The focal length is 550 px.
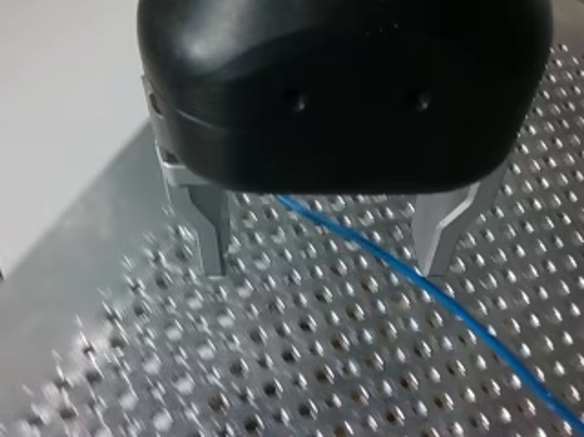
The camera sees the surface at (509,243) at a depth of 14 inches.
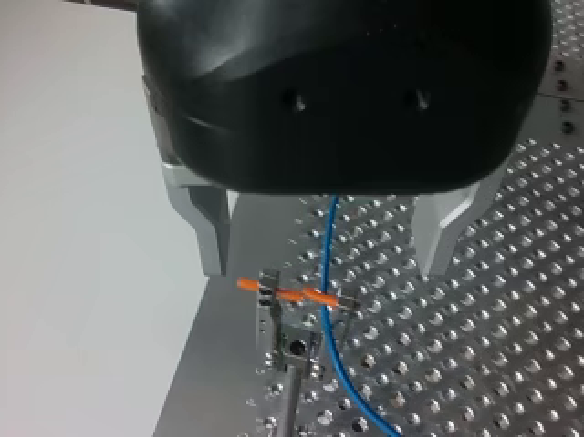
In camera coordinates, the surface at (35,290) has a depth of 15 inches.
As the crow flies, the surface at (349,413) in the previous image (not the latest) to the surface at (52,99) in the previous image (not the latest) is 11 inches.
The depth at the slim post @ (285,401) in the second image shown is 10 inches.
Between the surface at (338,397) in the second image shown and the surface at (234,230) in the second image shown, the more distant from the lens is the surface at (234,230) in the second image shown.
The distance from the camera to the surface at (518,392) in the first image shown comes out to 12 inches.
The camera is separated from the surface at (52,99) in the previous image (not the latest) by 15 inches.
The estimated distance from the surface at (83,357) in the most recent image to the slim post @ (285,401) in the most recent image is 6 inches.
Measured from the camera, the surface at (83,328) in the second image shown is 14 inches away.
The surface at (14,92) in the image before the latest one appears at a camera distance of 15 inches.
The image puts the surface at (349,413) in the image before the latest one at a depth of 11 inches.
